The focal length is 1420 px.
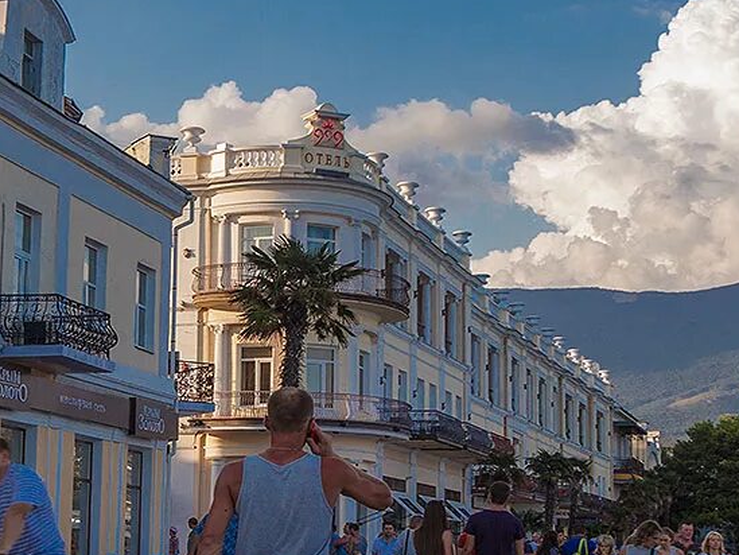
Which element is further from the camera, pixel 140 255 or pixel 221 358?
pixel 221 358

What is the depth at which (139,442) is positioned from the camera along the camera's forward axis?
33330 millimetres

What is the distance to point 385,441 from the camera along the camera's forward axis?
49.2 m

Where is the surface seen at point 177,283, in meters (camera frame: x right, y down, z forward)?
(-6.62, 0.21, 48.52)

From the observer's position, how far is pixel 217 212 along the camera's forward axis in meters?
49.2

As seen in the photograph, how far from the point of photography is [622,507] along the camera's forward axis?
2956 inches

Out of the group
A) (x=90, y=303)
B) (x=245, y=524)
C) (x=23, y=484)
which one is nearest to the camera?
(x=245, y=524)

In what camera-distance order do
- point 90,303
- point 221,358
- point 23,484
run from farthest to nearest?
point 221,358 > point 90,303 > point 23,484

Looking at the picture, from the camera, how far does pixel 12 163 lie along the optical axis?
28098 millimetres

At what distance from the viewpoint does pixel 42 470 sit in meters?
28.4

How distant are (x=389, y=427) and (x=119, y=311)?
1753 centimetres

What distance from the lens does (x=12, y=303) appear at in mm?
27642

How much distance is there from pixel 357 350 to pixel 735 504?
3675 cm

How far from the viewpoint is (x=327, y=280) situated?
32220 mm

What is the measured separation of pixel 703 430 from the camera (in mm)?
80047

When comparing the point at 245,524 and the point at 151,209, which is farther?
the point at 151,209

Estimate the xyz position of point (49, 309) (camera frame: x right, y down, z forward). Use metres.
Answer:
(-6.42, 0.63, 28.13)

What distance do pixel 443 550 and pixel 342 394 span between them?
3296cm

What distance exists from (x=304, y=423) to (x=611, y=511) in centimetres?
7296

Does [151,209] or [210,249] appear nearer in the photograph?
[151,209]

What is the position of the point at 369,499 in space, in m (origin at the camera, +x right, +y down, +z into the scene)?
(0.00, 0.94, 6.01)

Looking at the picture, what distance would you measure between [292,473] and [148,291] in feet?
94.8

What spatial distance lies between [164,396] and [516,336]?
34674 mm
